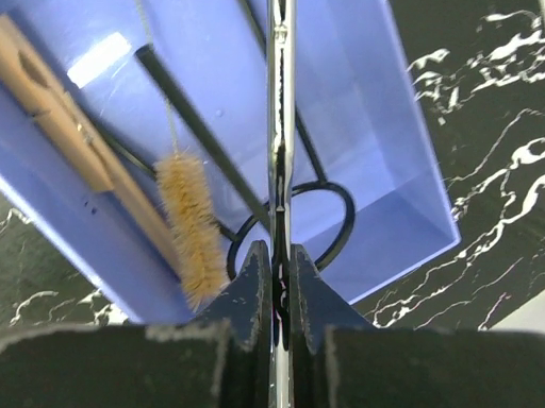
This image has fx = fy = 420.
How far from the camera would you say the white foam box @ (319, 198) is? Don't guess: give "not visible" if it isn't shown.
not visible

Of the point at (473, 37) and the point at (71, 218), which lies nearer to the camera?
Looks like the point at (71, 218).

Which one's nearer, the point at (147, 400) or the blue box @ (394, 126)? Don't guess: give "not visible" if it isn't shown.
The point at (147, 400) is nearer.

Calculate the distance from the point at (511, 129) to the point at (321, 32).
It's about 168 millimeters.

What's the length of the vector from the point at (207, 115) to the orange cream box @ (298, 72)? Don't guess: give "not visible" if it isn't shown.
not visible

